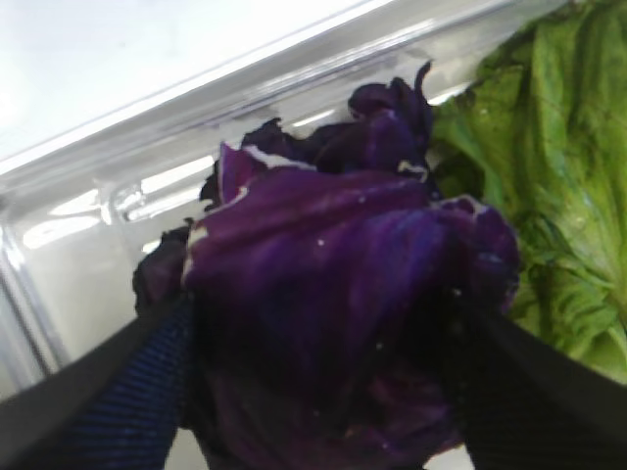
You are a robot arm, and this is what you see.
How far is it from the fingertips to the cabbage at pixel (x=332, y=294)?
0.8 inches
